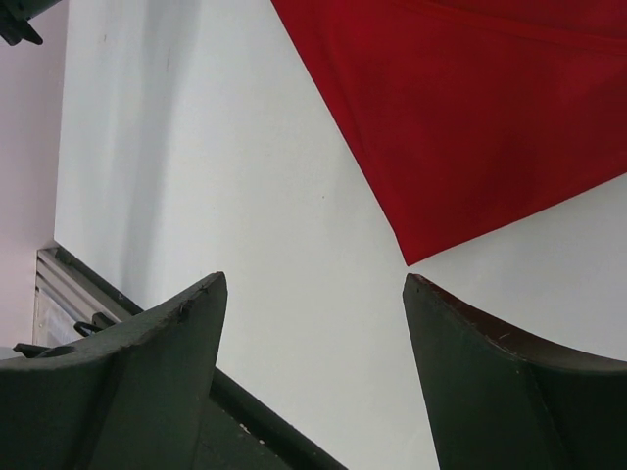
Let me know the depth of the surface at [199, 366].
about 115 mm
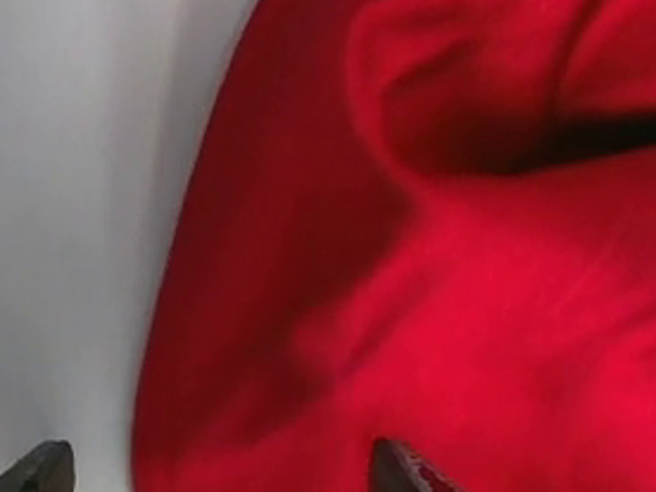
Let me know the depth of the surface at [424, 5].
about 156 mm
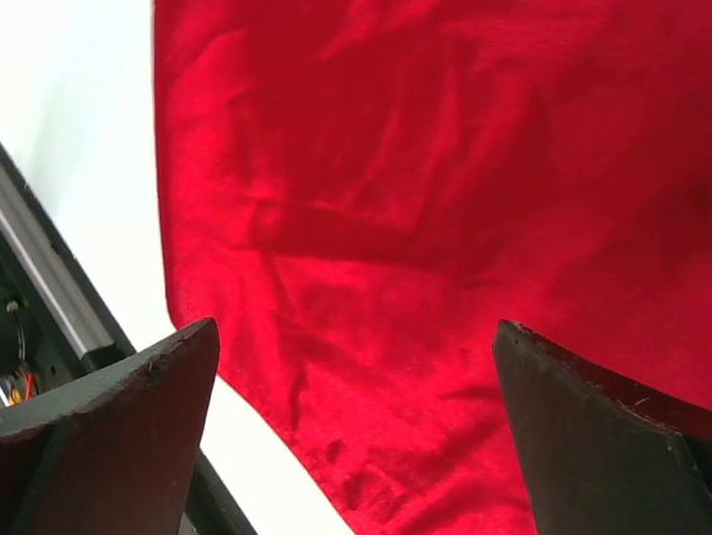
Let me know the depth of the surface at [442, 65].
about 179 mm
